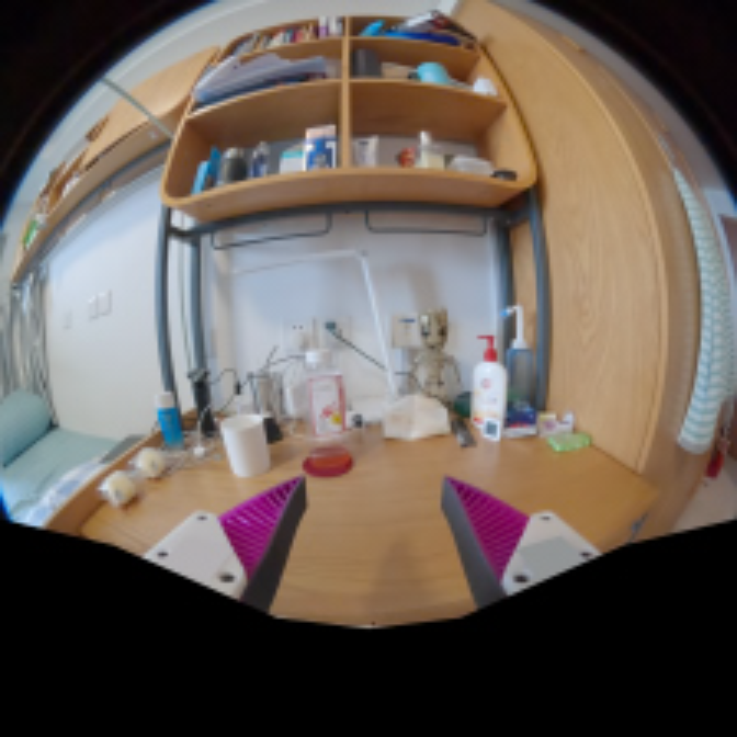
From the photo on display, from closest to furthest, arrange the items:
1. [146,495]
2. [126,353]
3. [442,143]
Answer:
1. [146,495]
2. [442,143]
3. [126,353]

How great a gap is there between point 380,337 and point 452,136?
0.638m

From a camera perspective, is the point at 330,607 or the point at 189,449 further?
the point at 189,449

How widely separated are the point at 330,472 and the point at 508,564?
15.51 inches

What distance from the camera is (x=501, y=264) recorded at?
684 millimetres

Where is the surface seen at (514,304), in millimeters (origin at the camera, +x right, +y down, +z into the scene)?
(396, -172, 702)

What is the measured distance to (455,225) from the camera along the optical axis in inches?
27.56

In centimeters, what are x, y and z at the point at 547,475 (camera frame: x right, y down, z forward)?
(27.4, 16.6, 35.6)

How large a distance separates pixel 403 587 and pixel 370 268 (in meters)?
0.681

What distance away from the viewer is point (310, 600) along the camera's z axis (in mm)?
195

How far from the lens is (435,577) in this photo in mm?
218

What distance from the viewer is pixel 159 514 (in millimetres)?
285

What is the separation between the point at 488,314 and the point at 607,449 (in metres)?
0.498

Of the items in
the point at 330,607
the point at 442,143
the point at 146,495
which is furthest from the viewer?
the point at 442,143

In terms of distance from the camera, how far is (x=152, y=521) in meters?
0.266

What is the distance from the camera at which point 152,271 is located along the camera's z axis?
0.675m

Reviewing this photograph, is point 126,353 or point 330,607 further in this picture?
point 126,353

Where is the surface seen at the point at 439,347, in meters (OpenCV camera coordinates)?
(0.149, -0.044, 0.605)

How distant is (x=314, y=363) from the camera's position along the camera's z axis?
16.99 inches

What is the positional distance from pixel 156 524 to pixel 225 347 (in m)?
0.543

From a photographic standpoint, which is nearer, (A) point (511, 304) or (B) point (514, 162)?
(B) point (514, 162)

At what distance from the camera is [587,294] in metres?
0.407

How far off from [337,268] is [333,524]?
0.595 meters
